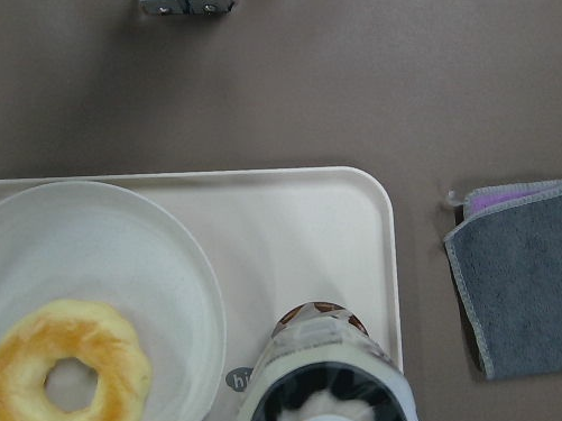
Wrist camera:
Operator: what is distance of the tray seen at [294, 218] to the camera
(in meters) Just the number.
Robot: 0.370
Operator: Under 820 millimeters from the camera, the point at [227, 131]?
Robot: yes
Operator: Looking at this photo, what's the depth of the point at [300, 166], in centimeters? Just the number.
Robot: 37.6
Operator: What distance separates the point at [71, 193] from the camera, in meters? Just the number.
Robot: 0.359
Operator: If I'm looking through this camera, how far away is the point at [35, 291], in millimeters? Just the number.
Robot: 367
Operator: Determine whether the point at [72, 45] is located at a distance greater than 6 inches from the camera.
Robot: yes
